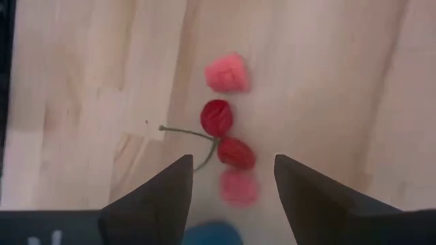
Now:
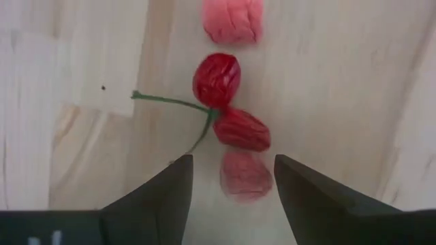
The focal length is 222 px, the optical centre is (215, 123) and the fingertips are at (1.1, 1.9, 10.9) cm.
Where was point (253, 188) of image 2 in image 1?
[241, 197]
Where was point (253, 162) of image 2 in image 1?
[242, 177]
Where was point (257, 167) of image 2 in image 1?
[245, 181]
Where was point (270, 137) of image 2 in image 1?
[254, 159]
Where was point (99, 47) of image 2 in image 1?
[145, 96]
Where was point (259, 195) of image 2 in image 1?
[247, 202]
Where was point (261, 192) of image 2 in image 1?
[247, 200]
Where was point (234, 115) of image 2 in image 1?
[229, 142]
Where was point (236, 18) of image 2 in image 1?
[224, 78]
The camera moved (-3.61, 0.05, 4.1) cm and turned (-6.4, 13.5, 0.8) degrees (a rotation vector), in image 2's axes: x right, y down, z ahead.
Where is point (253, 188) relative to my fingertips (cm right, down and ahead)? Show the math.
Same point in image 1: (241, 197)
Lens distortion: small
Without the rotation = (241, 197) rotated by (6.4, -13.5, -0.8) degrees = (189, 170)
Shift in x = 189 - 253 = -64 px
Pixels from centre = 189 - 215 = -26 px
Depth = (focal length · move right - pixels from centre · move ahead) / shift = (222 · (-3.61) - (-26) · 4.1) / (-64) = (-801.42 - (-106.6)) / (-64) = -694.82 / (-64) = 10.9 cm
Right of the camera = (x - centre x) · depth / focal length = (253 - 215) · 10.9 / 222 = 1.9 cm
Down from the camera = (y - centre y) · depth / focal length = (188 - 123) · 10.9 / 222 = 3.2 cm
From the fingertips = (right, down, depth) - fingertips = (1.9, 3.2, 10.9) - (1.1, 1.9, 10.9) = (0.8, 1.3, 0.0) cm
Between the fingers? maybe
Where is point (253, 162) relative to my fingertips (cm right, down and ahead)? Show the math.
Same point in image 1: (242, 177)
Lens distortion: small
Without the rotation = (242, 177) rotated by (6.4, -13.5, -0.8) degrees = (190, 151)
Shift in x = 190 - 253 = -63 px
Pixels from centre = 190 - 215 = -25 px
Depth = (focal length · move right - pixels from centre · move ahead) / shift = (222 · (-3.61) - (-25) · 4.1) / (-63) = (-801.42 - (-102.5)) / (-63) = -698.92 / (-63) = 11.1 cm
Right of the camera = (x - centre x) · depth / focal length = (253 - 215) · 11.1 / 222 = 1.9 cm
Down from the camera = (y - centre y) · depth / focal length = (162 - 123) · 11.1 / 222 = 1.9 cm
From the fingertips = (right, down, depth) - fingertips = (1.9, 1.9, 11.1) - (1.1, 1.9, 10.9) = (0.8, 0.0, 0.2) cm
Between the fingers? yes
